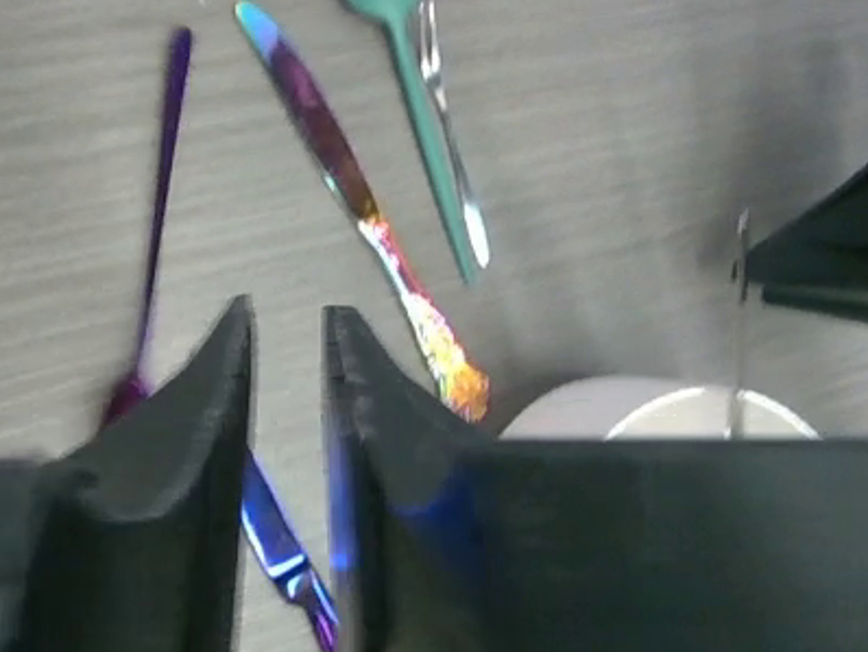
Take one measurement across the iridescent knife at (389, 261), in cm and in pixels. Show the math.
Physical size ≈ 22.8 cm
Opposite edges: (239, 2), (480, 417)
Size in the image = √((480 - 239)² + (417 - 2)²) = 480 px
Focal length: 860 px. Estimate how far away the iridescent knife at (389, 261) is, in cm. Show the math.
Distance = focal length × physical size / size in the image = 860 × 22.8 / 480 = 40.9 cm
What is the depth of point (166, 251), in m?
0.381
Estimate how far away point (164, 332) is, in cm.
37.7
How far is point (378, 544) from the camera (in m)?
0.070
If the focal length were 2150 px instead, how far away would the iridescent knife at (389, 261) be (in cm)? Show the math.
Distance = focal length × physical size / size in the image = 2150 × 22.8 / 480 = 102.1 cm
